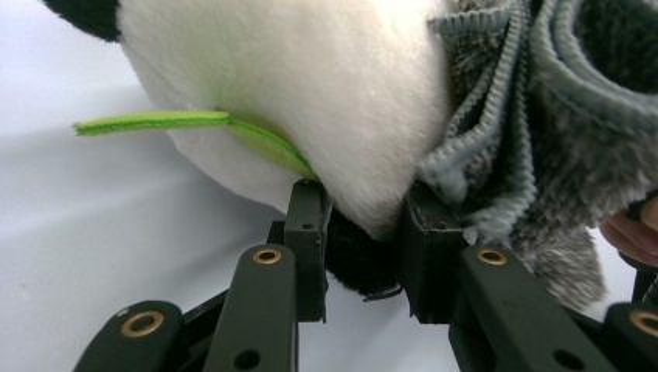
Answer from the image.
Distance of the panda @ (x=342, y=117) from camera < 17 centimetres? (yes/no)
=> Yes.
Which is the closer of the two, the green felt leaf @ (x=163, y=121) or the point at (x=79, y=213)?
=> The green felt leaf @ (x=163, y=121).
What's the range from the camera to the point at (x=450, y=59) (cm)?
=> 9.6 centimetres.
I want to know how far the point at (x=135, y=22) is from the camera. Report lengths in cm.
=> 8.1 centimetres.
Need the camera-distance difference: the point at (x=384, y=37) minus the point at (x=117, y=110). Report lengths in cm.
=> -7.1 centimetres.
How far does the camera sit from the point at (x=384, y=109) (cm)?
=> 8.9 centimetres.
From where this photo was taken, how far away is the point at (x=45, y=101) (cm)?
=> 14.3 centimetres.
